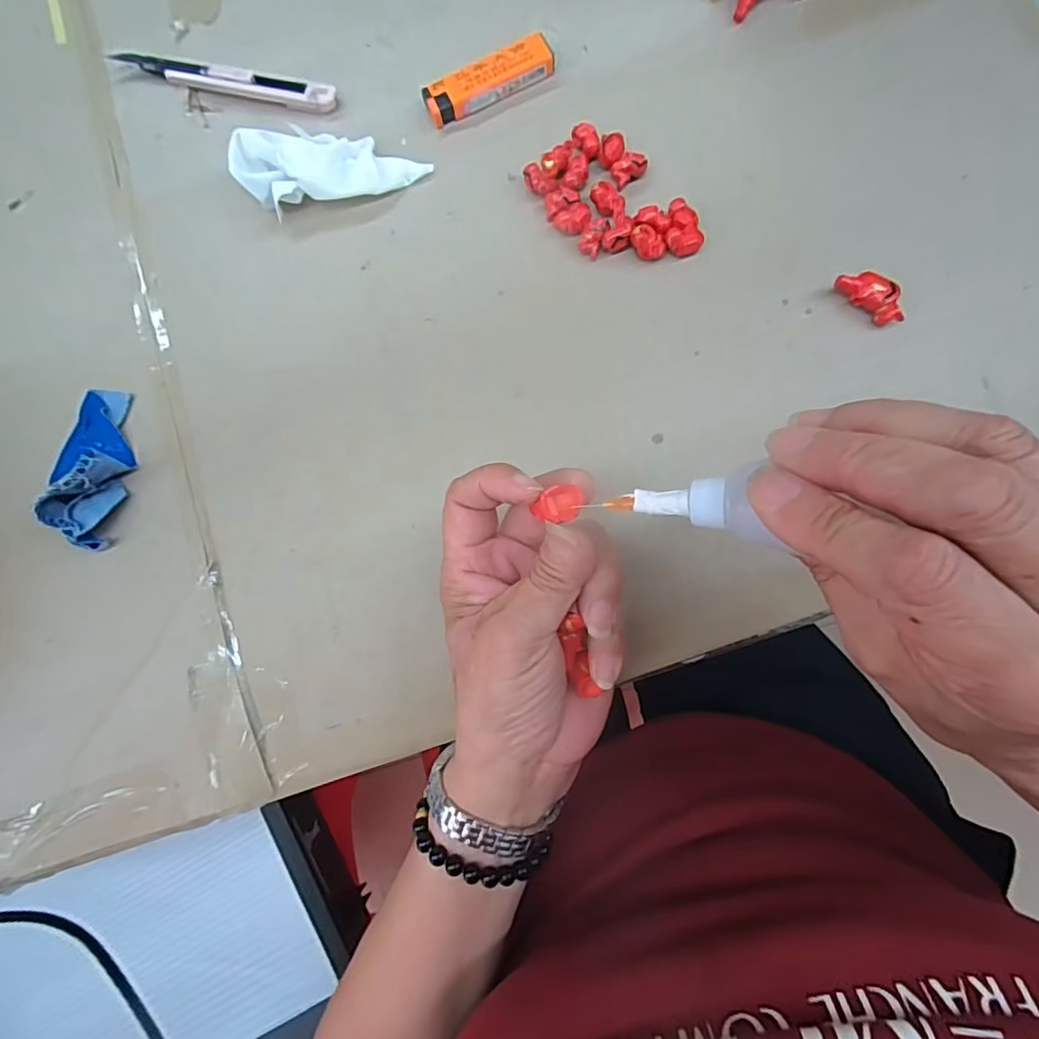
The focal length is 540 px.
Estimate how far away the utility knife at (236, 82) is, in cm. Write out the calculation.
Edge pixels: (108, 58), (338, 101)
Real span across the line of sight ≈ 14.9 cm
Span in pixels = sqrt((338 - 108)^2 + (101 - 58)^2) = 234 px
Distance from the camera = focal length * real span / span in pixels = 540 * 14.9 / 234 = 34.4 cm
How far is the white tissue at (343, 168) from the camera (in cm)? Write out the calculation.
Edge pixels: (227, 168), (434, 168)
Real span across the line of sight ≈ 12.2 cm
Span in pixels = 434 - 227 = 207 px
Distance from the camera = focal length * real span / span in pixels = 540 * 12.2 / 207 = 31.8 cm
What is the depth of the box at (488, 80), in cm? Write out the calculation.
Edge pixels: (427, 110), (551, 50)
Real span across the line of sight ≈ 8.5 cm
Span in pixels = sqrt((551 - 427)^2 + (110 - 50)^2) = 138 px
Distance from the camera = focal length * real span / span in pixels = 540 * 8.5 / 138 = 33.3 cm
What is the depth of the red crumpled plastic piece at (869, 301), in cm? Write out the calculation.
Edge pixels: (845, 274), (902, 321)
Real span across the line of sight ≈ 3.9 cm
Span in pixels = sqrt((902 - 845)^2 + (321 - 274)^2) = 74 px
Distance from the camera = focal length * real span / span in pixels = 540 * 3.9 / 74 = 28.5 cm
